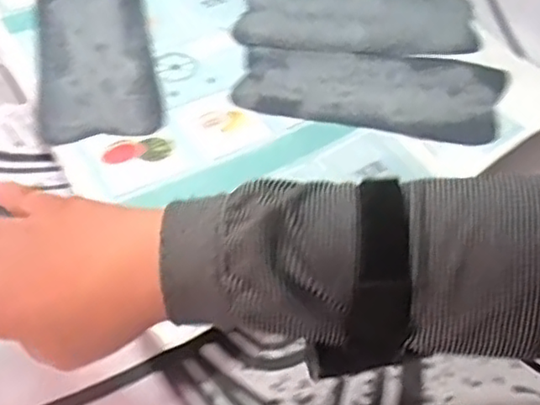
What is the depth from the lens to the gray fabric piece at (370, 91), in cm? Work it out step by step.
Opposite edges: (246, 68), (495, 109)
Real span across the view ~ 22.3 cm
Span in the image = sqrt((495 - 246)**2 + (109 - 68)**2) = 252 px
Focal length ~ 640 px
Distance = focal length * real span / span in the image = 640 * 22.3 / 252 = 56.6 cm
